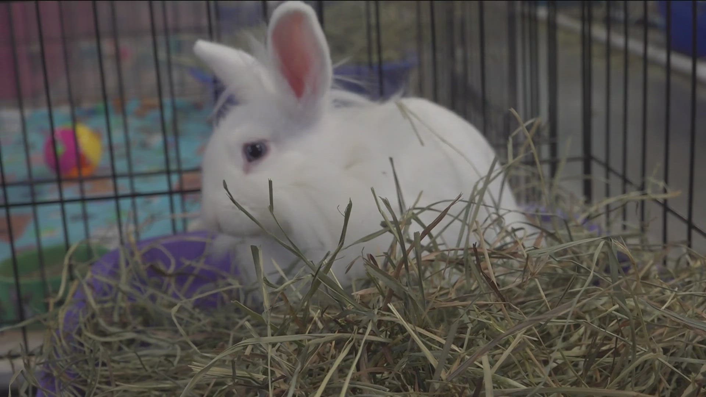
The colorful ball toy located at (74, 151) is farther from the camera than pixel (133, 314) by 549mm.
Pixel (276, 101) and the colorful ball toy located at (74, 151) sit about 635mm from each other.
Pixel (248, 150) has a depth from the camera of 839mm.
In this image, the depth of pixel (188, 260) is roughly 953mm.
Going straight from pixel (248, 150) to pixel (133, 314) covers 160mm.
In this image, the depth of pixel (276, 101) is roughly 855mm.
